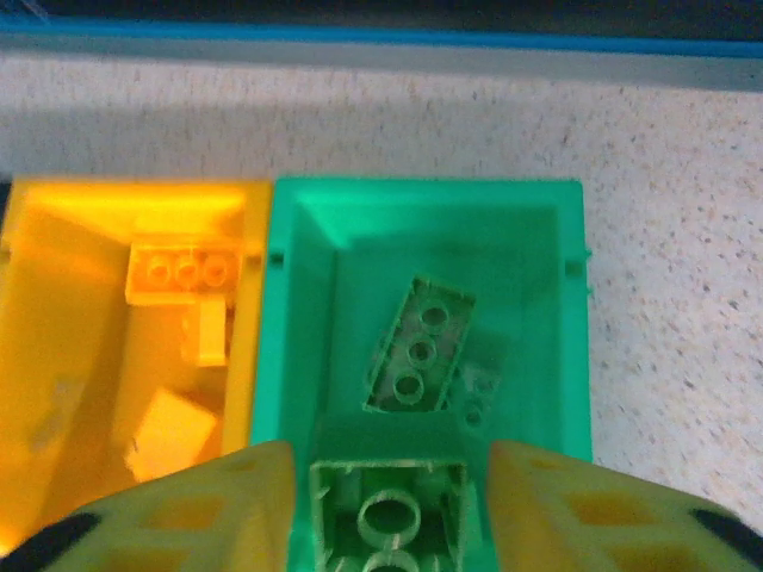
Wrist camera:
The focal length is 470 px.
Operator: To drop the green bin at (537,359) out of the shot soonest, which way should the camera pan, left or right?
A) right
B) left
Robot: B) left
Operator: Which vertical line of a 3x3 composition grid lies closer to the green bin at (537,359): left or right?
A) left
B) right
Robot: B) right
